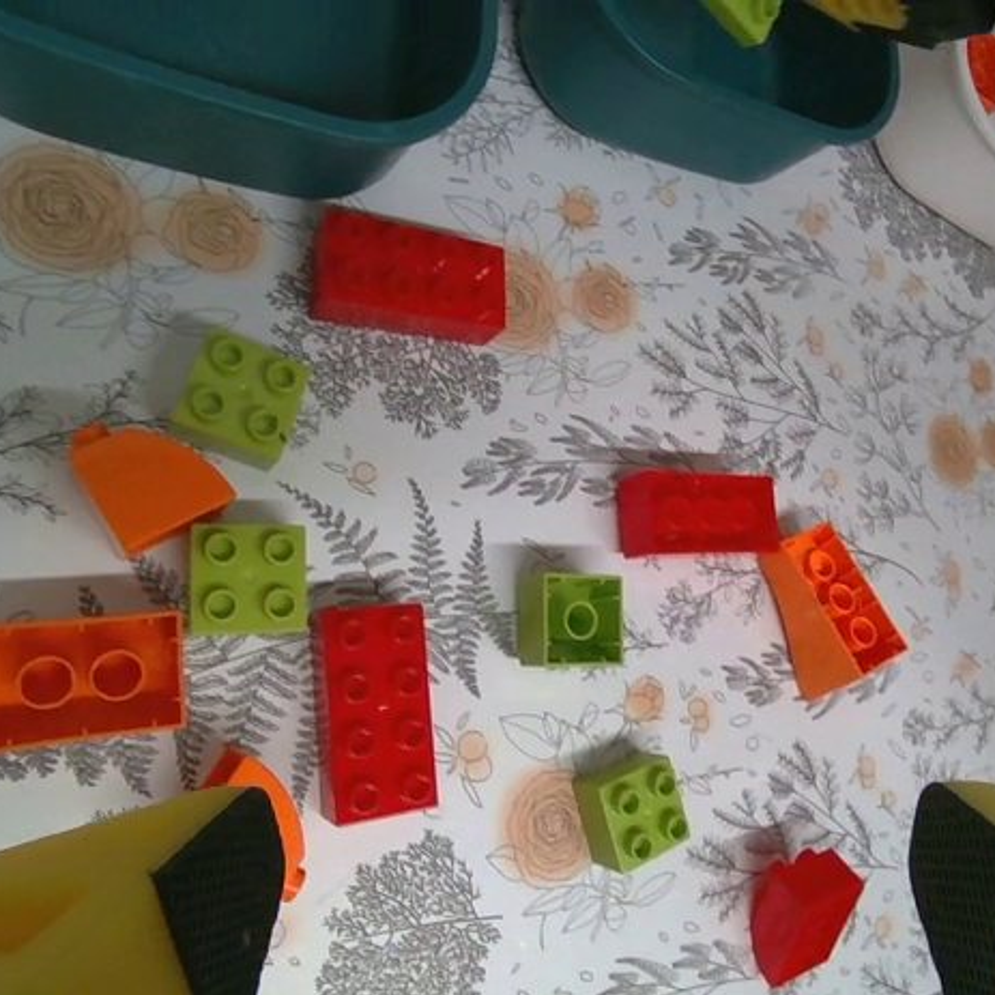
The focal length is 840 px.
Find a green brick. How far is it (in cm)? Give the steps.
Location: (243, 392)
Edges: (220, 452), (265, 346)
Span in pixels = √((265 - 220)² + (452 - 346)²) = 115 px
Actual span ≈ 3.5 cm
Distance from the camera = focal length × actual span / span in pixels = 840 × 3.5 / 115 = 25.6 cm
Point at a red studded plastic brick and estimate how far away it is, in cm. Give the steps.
Location: (396, 278)
Edges: (314, 261), (503, 290)
Span in pixels = √((503 - 314)² + (290 - 261)²) = 191 px
Actual span ≈ 6.5 cm
Distance from the camera = focal length × actual span / span in pixels = 840 × 6.5 / 191 = 28.6 cm
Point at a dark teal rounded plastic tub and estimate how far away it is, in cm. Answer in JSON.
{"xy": [645, 76], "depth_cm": 29.4}
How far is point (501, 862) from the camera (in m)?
0.286
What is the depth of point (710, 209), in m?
0.380
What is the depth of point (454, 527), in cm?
29.5
